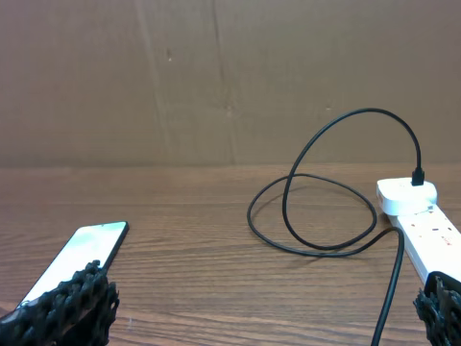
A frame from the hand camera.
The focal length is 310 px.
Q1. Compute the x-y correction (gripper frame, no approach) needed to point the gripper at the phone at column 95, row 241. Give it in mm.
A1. left by 245 mm, down by 193 mm

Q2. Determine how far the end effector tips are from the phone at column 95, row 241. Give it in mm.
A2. 415 mm

